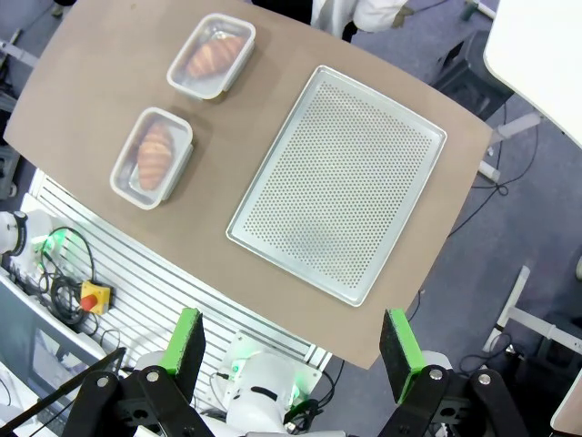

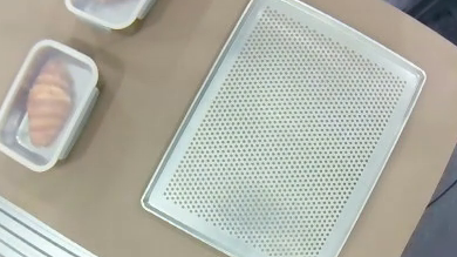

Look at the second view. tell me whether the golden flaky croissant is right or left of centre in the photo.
Left.
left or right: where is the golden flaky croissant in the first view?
Left.
